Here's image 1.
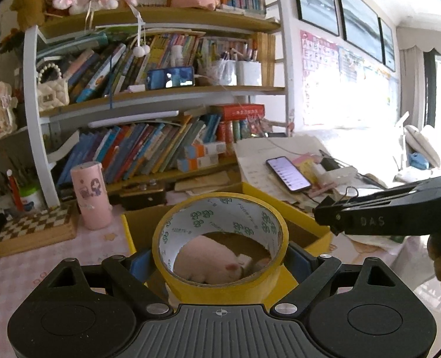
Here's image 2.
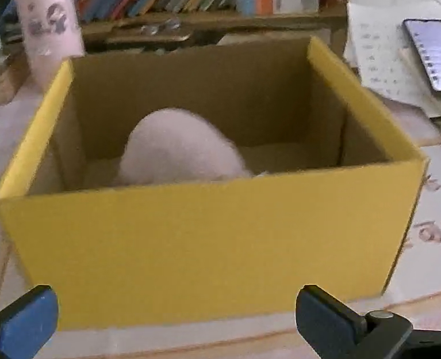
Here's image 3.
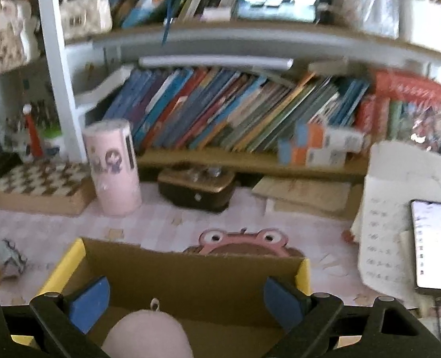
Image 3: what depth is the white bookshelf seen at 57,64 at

53.4 cm

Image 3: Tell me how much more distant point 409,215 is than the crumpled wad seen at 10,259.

5.5 cm

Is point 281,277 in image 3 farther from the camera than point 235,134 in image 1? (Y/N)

N

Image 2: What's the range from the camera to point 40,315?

11.0 cm

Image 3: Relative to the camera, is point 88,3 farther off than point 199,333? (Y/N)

Y

